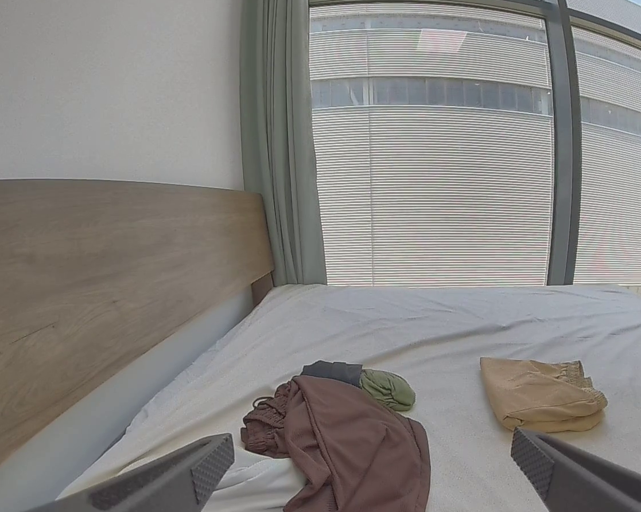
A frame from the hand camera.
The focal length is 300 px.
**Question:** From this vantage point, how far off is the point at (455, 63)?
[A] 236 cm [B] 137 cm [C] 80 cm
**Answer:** [B]

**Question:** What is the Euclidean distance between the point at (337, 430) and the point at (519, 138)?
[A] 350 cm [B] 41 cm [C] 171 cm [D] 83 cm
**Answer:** [C]

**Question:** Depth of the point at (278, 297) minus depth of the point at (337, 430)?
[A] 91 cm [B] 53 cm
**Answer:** [A]

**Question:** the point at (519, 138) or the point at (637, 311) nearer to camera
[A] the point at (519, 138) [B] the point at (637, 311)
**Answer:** [B]

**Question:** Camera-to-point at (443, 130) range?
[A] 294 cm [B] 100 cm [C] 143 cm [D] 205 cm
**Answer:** [C]

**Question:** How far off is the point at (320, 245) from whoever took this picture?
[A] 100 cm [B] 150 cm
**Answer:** [B]

